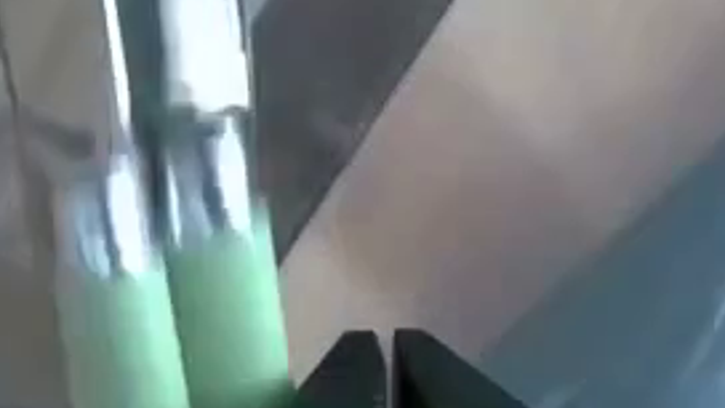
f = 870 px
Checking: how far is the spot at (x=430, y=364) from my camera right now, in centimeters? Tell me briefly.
Approximately 9.3cm.
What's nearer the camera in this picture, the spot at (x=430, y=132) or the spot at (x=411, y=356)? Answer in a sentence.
The spot at (x=411, y=356) is nearer.
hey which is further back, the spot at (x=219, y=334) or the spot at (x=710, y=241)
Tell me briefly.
Looks like the spot at (x=710, y=241).
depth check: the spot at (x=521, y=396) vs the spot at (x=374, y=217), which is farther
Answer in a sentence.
The more distant is the spot at (x=521, y=396).
